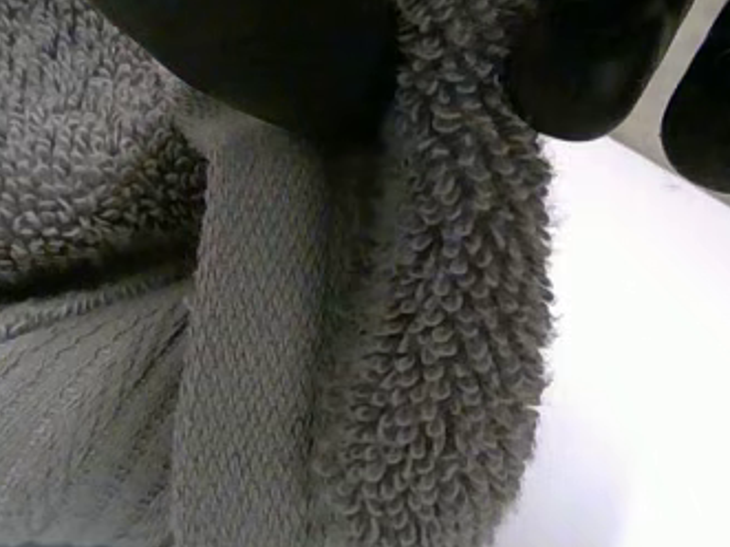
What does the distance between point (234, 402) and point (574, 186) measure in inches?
17.98

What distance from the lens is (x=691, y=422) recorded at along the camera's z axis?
400 millimetres

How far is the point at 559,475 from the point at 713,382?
0.129m

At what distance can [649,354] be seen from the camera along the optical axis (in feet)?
1.403

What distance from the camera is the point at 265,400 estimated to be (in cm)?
12.3

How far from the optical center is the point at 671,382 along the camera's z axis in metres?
0.417

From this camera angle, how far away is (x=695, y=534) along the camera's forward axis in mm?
355

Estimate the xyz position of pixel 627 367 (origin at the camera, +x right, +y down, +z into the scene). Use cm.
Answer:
(12.7, 4.5, 41.4)

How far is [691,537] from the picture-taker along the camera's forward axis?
35.3 centimetres

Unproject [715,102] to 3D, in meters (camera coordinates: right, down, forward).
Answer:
(0.044, -0.022, 0.105)

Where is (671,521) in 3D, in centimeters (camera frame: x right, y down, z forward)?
(12.6, 10.2, 35.5)

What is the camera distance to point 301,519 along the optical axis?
4.99 inches

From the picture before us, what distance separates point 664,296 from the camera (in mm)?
474

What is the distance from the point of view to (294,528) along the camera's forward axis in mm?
127
